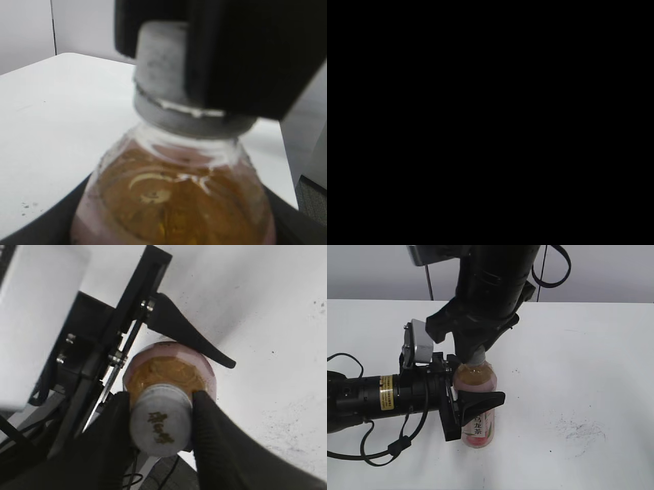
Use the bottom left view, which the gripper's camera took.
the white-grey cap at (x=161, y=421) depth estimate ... 10.8 centimetres.
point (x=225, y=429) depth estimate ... 8.4 centimetres.
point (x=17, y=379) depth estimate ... 8.7 centimetres.
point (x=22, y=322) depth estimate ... 8.3 centimetres.
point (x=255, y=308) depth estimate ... 30.7 centimetres.
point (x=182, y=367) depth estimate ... 14.6 centimetres.
